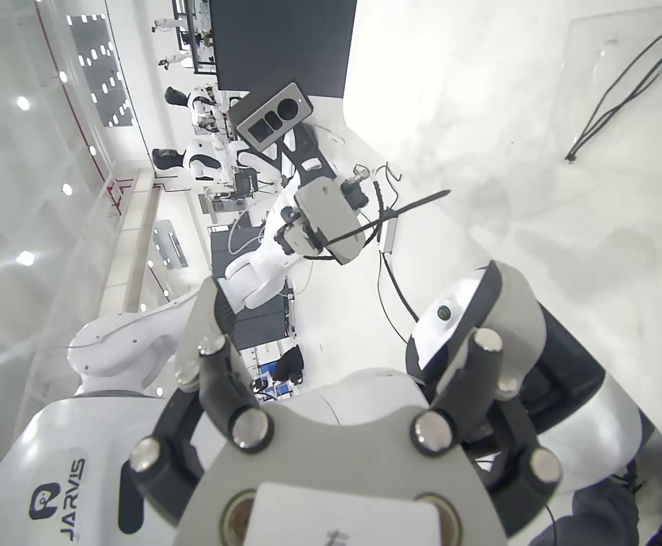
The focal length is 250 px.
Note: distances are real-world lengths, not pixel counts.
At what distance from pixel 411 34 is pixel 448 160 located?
180mm

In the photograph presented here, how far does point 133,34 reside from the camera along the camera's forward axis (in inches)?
138.33

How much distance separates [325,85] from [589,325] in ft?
5.881

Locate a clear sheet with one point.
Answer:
(590, 61)

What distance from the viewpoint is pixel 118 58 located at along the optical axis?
143.48 inches

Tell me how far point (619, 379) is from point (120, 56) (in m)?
6.487

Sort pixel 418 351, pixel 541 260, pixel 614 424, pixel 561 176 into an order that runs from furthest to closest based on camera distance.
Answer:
pixel 418 351, pixel 614 424, pixel 541 260, pixel 561 176

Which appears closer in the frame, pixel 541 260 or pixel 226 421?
pixel 226 421

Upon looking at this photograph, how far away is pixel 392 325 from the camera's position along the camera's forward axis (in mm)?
1735

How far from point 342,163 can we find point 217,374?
90.68 inches

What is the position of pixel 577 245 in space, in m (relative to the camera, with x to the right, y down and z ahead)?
(0.186, -0.015, 0.197)

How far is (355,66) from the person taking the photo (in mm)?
436

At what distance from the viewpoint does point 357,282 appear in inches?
84.55

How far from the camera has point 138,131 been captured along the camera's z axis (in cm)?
461.2

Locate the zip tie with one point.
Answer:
[414,203]

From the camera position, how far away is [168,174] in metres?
5.097

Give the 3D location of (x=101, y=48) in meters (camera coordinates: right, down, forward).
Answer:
(-4.180, -3.659, 3.516)

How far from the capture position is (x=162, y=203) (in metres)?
4.997

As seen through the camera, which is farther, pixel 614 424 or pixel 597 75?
pixel 614 424
